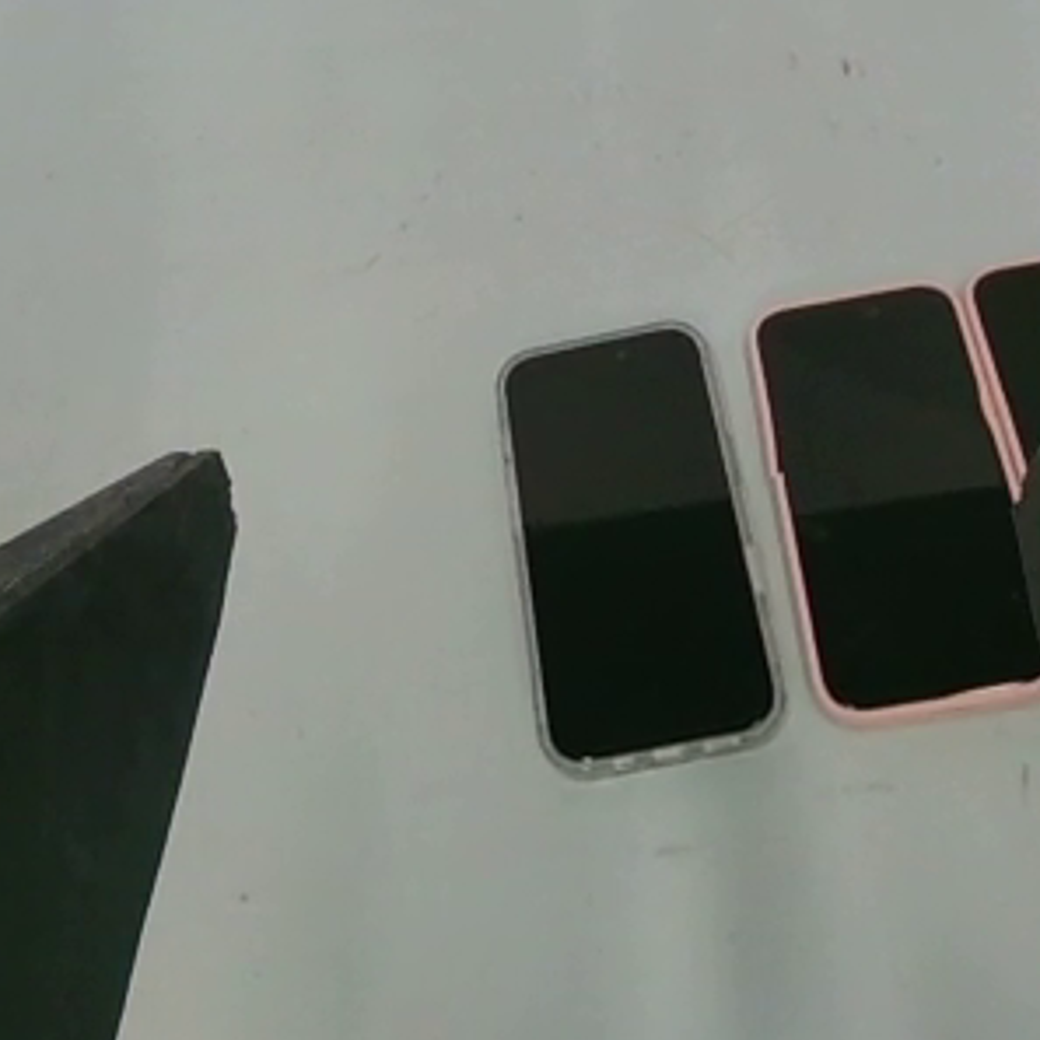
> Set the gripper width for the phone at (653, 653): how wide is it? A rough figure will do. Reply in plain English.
The phone at (653, 653) is roughly 71 millimetres across.
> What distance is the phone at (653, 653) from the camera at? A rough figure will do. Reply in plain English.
The distance between the lens and the phone at (653, 653) is 424 millimetres.
